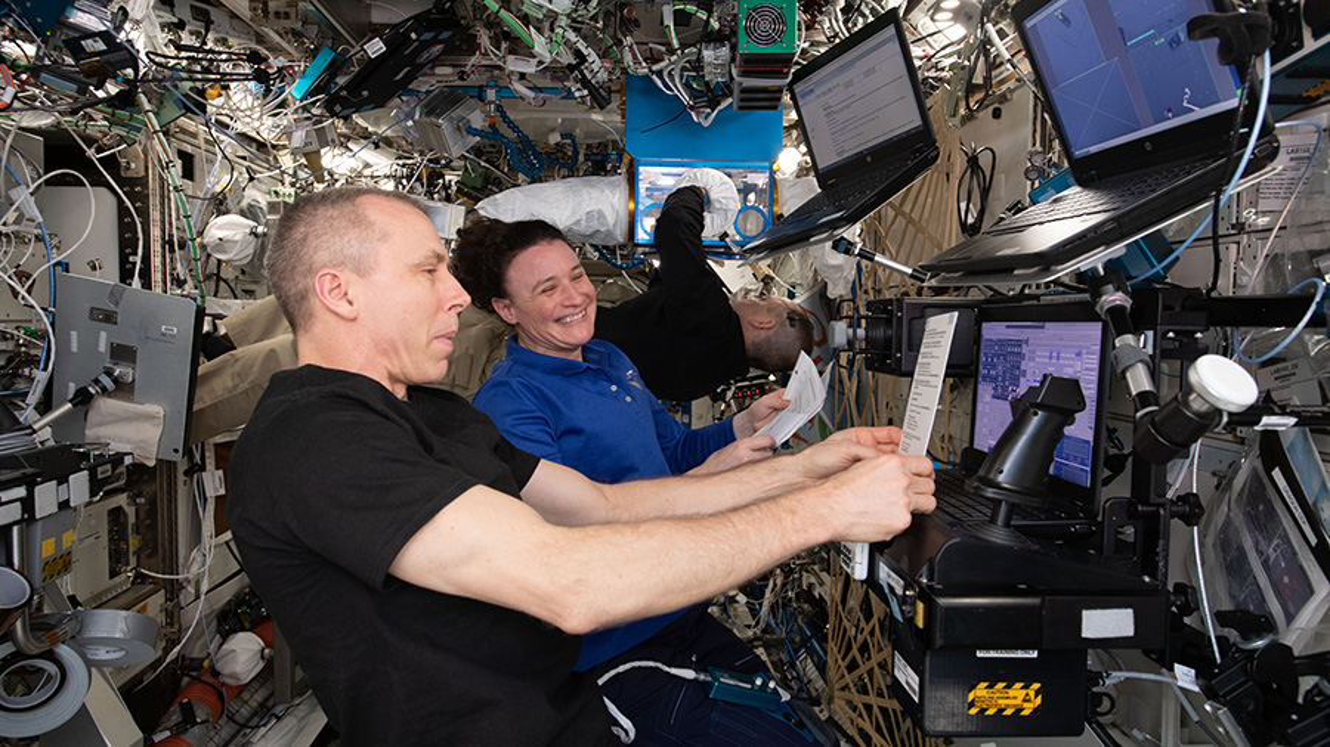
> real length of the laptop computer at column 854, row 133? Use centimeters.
That's around 41.7 cm.
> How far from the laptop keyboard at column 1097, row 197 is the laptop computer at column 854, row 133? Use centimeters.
They're about 59.6 cm apart.
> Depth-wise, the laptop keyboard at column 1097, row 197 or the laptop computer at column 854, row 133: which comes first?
The laptop keyboard is closer.
